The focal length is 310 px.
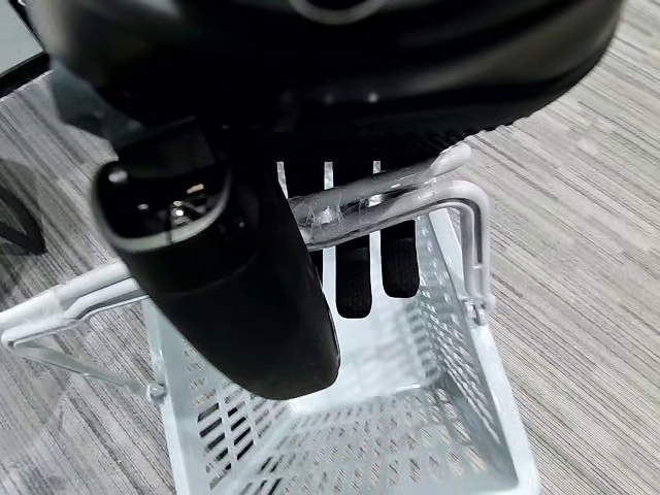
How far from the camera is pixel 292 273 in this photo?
65mm

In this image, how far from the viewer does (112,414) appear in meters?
0.597

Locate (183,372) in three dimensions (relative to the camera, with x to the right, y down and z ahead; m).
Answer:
(-0.132, 0.103, 0.279)

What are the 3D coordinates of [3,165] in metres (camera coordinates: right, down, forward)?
(-0.865, -0.245, 0.809)

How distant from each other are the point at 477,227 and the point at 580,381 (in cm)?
71.2

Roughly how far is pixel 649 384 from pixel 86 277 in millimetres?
915

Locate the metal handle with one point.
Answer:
(398,201)

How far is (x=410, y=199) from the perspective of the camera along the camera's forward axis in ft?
0.356

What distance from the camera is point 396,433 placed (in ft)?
1.202

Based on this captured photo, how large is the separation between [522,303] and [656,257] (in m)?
0.362

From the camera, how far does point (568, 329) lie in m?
0.649

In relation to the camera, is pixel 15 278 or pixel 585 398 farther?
pixel 15 278

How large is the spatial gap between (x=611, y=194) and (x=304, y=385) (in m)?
1.016

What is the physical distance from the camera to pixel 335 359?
3.89 inches

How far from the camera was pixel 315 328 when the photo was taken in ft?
0.259

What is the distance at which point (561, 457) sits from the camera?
560 mm

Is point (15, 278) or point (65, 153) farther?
point (65, 153)

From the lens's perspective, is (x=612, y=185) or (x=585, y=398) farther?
(x=612, y=185)
